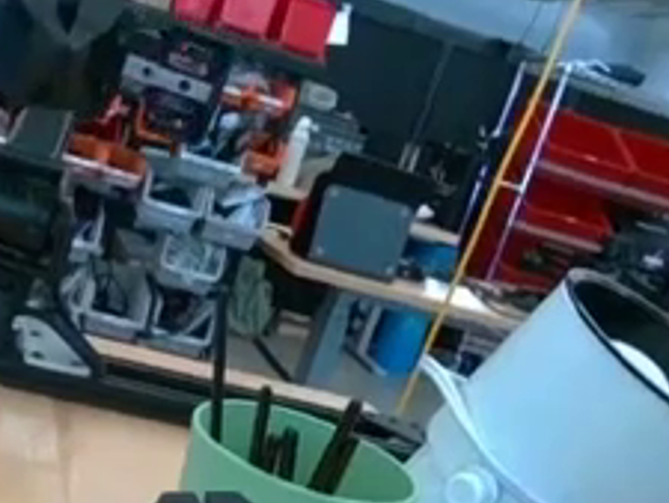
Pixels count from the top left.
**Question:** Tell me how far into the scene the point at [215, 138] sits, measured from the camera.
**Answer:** ~225 centimetres

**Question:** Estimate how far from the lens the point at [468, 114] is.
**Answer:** ~516 centimetres

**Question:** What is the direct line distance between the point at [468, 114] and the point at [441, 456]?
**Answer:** ~480 centimetres

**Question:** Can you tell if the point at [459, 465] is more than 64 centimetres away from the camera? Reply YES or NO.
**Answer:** NO

